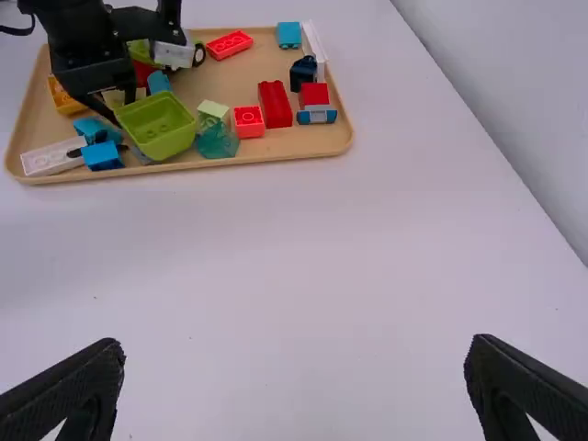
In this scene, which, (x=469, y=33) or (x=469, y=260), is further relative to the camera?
(x=469, y=33)

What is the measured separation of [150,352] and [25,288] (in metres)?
0.129

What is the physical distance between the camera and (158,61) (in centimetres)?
36.9

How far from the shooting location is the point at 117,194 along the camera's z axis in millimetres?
370

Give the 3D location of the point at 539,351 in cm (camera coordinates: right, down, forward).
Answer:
(21.4, 11.1, 31.2)

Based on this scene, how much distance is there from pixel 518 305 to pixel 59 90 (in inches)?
21.46

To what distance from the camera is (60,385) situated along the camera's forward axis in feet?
0.231

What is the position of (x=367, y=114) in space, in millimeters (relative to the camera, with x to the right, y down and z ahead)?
(94, -144, 470)

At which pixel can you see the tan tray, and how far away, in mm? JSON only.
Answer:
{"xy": [326, 146], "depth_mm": 427}

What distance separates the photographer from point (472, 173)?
425 mm

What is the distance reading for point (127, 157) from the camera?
15.36 inches

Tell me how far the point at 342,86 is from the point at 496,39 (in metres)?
0.206

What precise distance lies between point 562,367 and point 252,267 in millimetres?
283

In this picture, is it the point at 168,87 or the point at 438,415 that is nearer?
the point at 438,415

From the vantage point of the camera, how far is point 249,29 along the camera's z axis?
0.543 metres

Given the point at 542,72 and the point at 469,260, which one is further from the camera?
the point at 542,72

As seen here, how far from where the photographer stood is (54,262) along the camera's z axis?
325mm

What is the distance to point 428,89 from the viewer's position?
509 millimetres
